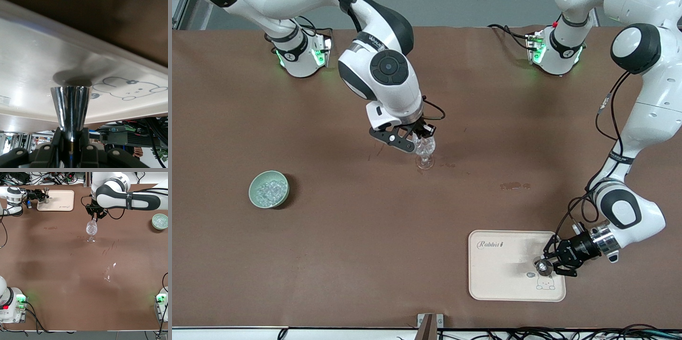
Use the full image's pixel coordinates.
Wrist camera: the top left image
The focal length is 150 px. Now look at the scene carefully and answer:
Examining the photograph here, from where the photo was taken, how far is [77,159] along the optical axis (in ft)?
0.427

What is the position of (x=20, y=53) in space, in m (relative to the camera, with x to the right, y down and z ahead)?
(-0.045, -0.022, 0.109)

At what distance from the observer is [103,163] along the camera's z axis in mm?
108

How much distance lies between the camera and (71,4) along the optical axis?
71 millimetres

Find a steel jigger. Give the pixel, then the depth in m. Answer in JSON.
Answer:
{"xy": [71, 110], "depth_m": 0.129}

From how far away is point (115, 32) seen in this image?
0.085 metres

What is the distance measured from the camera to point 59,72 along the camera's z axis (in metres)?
0.133

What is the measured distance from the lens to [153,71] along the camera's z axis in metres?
0.105

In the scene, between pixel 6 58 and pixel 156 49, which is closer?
pixel 156 49

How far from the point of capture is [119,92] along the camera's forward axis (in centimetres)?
17.2

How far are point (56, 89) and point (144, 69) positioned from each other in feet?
0.231

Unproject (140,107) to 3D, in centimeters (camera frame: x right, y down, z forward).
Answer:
(7.8, 3.3, 21.4)

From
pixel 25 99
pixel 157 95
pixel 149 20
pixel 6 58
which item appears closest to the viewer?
pixel 149 20

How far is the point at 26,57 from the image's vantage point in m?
0.113

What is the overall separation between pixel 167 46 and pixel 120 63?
32 millimetres

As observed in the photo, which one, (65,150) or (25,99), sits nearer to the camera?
(65,150)

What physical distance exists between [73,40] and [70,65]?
4.4cm
